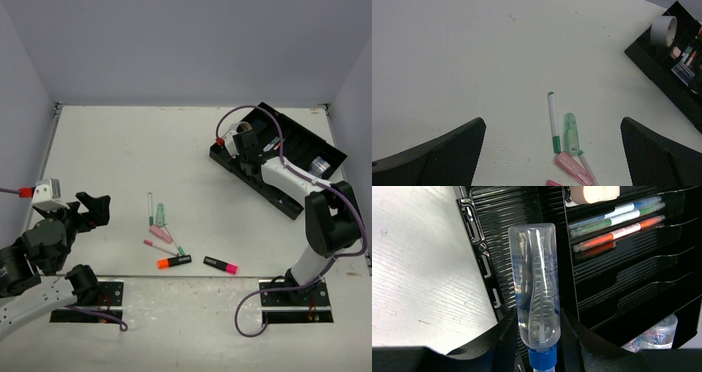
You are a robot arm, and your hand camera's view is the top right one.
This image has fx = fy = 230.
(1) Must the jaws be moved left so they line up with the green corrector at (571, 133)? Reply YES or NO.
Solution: NO.
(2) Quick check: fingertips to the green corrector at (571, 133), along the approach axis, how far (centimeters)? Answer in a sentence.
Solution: The green corrector at (571, 133) is 16.3cm ahead.
